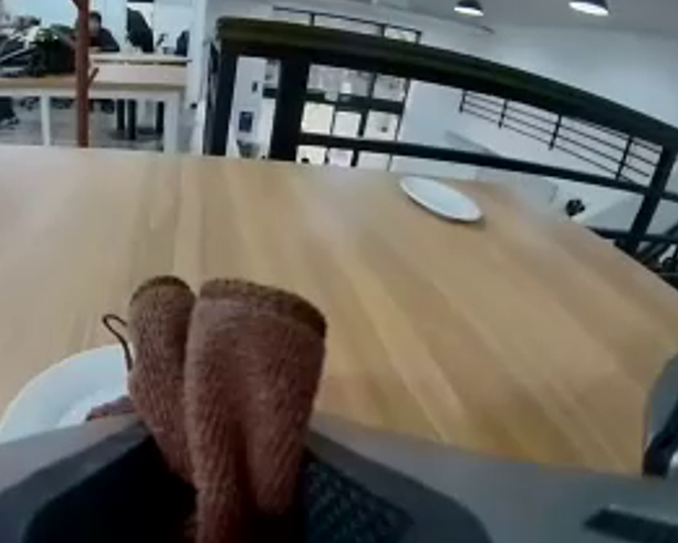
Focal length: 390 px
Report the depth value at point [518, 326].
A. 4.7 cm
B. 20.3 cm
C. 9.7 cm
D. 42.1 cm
D.
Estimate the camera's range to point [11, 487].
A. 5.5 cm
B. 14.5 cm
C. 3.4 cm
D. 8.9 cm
A.
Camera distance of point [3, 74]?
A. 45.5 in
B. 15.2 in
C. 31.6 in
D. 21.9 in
A.
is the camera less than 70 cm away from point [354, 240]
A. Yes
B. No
A.
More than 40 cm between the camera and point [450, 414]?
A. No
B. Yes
A.
